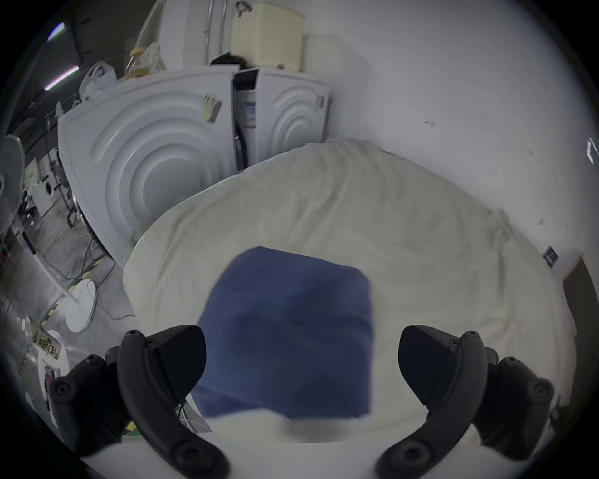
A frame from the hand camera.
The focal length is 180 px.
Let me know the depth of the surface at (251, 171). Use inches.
18.3
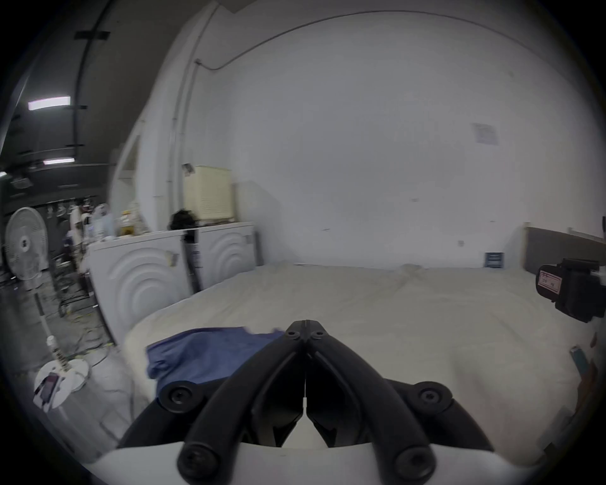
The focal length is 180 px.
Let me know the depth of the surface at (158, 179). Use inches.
53.5
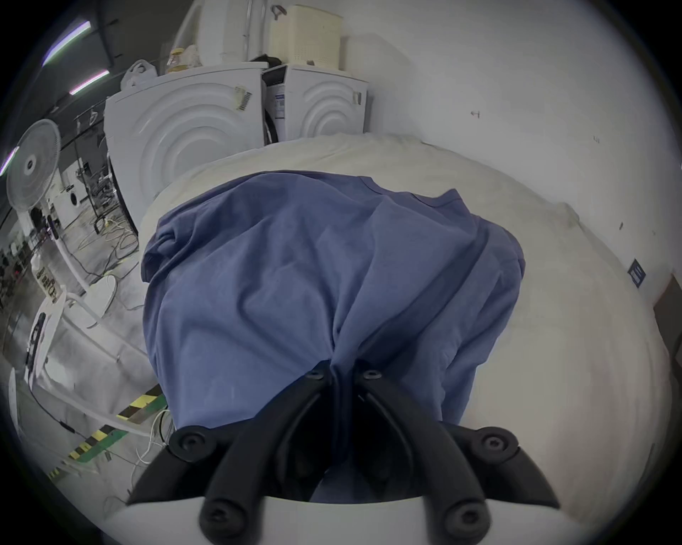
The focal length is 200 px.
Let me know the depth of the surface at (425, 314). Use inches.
4.5
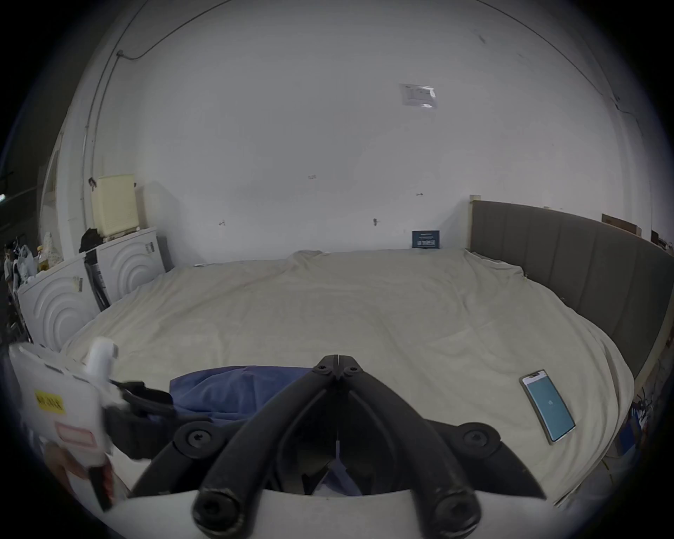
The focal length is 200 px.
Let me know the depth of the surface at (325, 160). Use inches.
39.7
